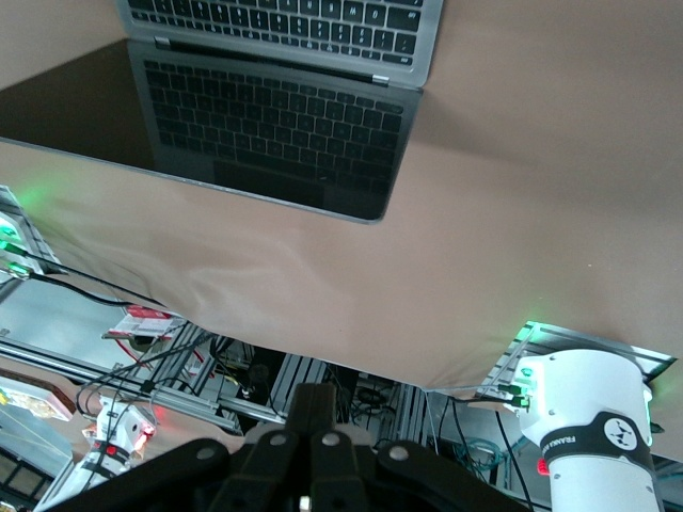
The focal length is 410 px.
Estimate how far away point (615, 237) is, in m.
0.441
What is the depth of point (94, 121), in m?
0.290
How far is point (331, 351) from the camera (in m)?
0.763
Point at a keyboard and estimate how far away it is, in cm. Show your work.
Location: (323, 136)
Endpoints: (153, 103), (395, 150)
Apparent span = sqrt((395 - 153)**2 + (150 - 103)**2) = 247 px
True span ~ 19.1 cm
Distance from the camera = focal length * true span / apparent span = 410 * 19.1 / 247 = 31.7 cm
